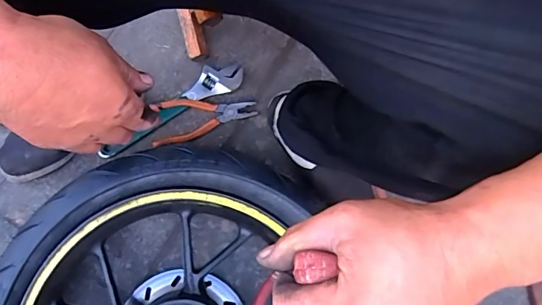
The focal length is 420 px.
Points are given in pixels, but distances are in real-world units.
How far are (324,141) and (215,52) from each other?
308 mm

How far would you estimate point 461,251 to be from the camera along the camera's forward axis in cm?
26.7

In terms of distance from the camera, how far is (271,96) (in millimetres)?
794

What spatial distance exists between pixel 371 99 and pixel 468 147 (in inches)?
4.08

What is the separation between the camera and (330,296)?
0.265 metres

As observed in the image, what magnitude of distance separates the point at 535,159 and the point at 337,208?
119 millimetres

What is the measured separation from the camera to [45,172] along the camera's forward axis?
681mm

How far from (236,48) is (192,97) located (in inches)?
5.23

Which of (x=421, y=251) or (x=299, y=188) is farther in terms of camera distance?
(x=299, y=188)

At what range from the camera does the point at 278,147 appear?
2.563ft

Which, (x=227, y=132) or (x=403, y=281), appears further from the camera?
(x=227, y=132)

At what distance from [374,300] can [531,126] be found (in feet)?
0.599

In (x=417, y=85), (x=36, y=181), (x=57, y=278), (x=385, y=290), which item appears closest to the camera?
(x=385, y=290)

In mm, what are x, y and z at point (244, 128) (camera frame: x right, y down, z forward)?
(-52, -46, 777)

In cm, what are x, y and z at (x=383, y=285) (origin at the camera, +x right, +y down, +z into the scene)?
(6.0, 7.3, 25.8)

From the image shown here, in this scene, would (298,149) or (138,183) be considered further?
(298,149)

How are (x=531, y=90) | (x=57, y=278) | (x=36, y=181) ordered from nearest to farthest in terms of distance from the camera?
(x=531, y=90)
(x=57, y=278)
(x=36, y=181)

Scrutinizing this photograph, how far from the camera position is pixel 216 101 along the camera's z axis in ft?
2.517

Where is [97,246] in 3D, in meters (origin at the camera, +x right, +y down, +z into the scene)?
(-0.263, 0.142, 0.618)

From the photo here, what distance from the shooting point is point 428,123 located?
405 mm

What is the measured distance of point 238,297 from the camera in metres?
0.707

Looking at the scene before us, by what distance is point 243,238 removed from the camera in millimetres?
665

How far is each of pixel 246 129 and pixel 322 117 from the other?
194mm
